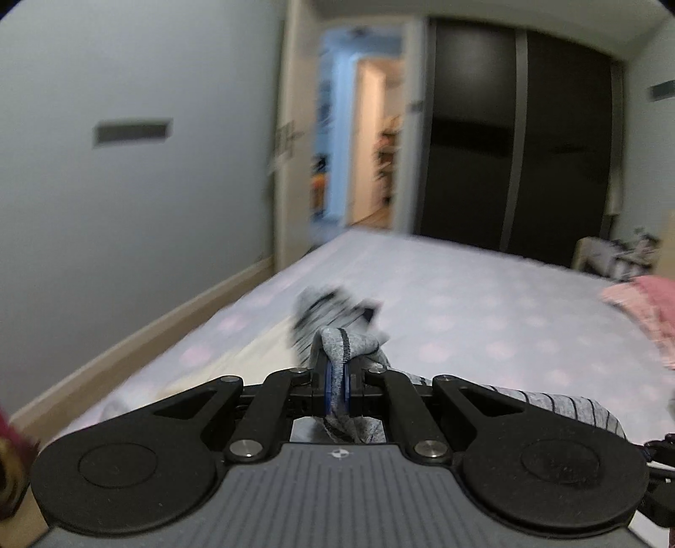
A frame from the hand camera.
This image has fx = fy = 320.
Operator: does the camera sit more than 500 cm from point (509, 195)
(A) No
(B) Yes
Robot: A
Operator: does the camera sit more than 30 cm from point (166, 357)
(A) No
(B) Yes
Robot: B
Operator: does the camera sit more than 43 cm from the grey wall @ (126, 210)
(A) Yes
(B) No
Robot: A
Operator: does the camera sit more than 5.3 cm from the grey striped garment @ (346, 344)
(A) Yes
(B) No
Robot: A
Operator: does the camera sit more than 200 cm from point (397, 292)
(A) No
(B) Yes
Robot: A
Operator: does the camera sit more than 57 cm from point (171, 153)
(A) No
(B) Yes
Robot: B
